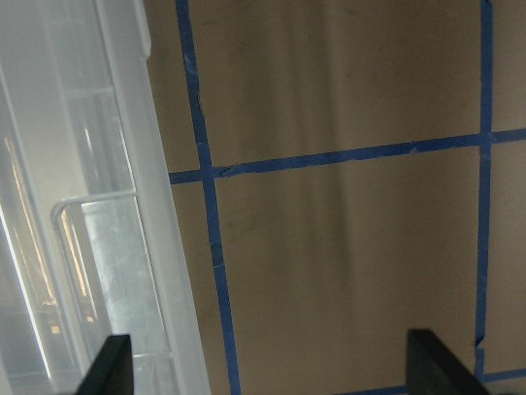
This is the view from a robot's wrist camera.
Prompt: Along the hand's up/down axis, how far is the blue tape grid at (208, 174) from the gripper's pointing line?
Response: up 3.8cm

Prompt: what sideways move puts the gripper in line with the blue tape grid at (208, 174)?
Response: left 3.4cm

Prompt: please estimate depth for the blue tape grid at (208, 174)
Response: 38.0cm

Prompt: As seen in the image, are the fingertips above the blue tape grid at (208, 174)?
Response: no

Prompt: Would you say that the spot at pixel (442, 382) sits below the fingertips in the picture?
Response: yes

